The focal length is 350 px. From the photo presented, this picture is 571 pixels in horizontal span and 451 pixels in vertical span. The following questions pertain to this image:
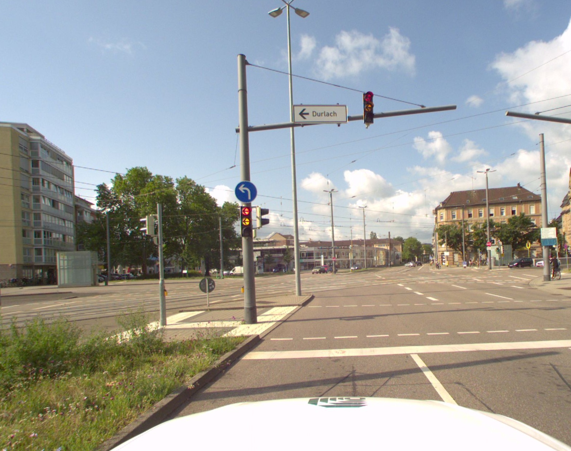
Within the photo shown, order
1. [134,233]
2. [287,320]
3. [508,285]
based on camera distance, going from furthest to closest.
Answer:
[134,233] > [508,285] > [287,320]

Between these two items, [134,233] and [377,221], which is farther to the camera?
[134,233]

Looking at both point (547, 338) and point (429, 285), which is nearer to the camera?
point (547, 338)

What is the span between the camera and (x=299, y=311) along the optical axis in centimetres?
1173

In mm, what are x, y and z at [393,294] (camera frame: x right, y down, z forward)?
(5669, 3513, 17440)

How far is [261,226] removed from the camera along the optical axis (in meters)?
9.81

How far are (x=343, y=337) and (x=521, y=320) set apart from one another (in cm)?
516

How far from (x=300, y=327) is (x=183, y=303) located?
998cm

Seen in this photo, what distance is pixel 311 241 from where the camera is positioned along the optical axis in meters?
59.4

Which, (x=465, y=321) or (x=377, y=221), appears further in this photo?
(x=377, y=221)

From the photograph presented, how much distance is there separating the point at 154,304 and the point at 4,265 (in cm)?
4970

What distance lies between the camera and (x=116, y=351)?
6.14 metres

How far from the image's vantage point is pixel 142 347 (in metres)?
6.50

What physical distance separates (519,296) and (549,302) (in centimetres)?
290

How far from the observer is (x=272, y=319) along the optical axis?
10.1 m

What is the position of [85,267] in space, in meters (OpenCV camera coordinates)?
(-23.55, 5.14, 45.57)

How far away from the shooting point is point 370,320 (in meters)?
9.45

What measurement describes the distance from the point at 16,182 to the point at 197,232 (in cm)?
2574

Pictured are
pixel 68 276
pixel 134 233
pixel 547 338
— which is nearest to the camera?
pixel 547 338

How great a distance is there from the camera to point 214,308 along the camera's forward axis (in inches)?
530

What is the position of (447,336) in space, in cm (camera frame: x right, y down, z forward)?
(346, 232, 690)

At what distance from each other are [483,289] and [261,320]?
14.5 meters

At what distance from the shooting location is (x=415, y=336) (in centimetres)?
694
